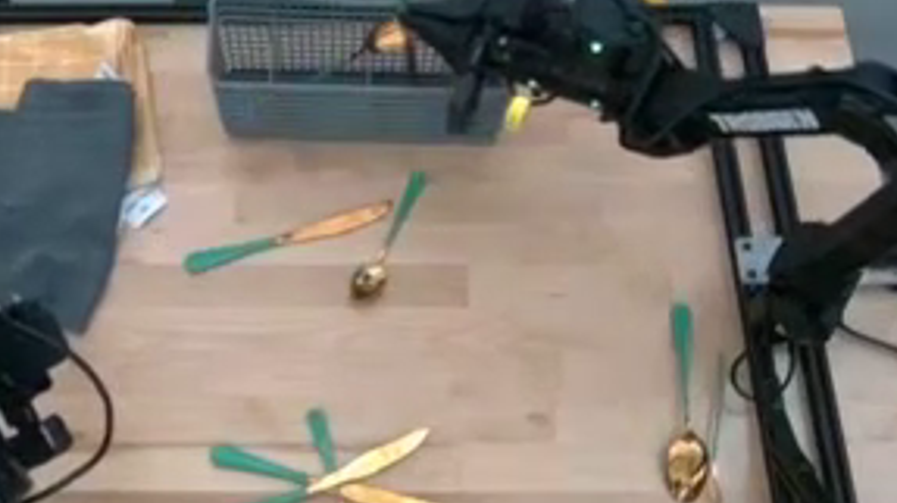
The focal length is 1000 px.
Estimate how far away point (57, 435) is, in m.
0.813
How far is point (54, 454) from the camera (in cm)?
80.9
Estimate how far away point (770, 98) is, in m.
0.766
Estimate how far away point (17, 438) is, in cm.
81.6
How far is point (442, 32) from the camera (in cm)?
91.9
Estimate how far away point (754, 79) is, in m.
0.795
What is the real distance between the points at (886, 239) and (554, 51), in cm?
30.6
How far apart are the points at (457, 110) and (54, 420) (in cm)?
42.8
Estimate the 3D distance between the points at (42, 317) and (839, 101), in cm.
61.6
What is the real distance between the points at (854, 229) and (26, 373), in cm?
67.6
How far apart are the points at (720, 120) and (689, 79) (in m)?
0.054
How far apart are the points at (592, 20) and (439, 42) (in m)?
0.168
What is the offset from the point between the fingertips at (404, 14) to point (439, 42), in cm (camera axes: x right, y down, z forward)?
3.2, 2.8, -0.9
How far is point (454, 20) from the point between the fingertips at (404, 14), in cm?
4.9
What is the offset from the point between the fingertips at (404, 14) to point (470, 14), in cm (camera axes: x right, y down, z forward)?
5.8, 0.4, -3.0
